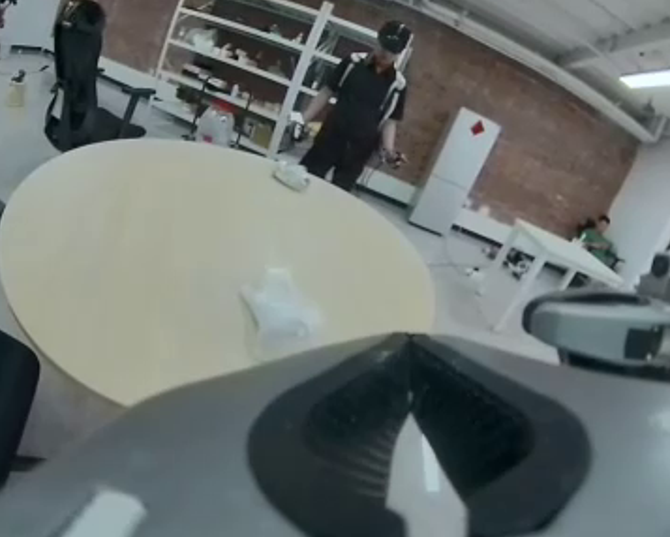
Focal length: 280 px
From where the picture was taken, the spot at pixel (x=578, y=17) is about 1.2 m away.
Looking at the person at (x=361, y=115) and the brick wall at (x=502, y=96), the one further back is the brick wall.
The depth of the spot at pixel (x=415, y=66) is 2.6 m.
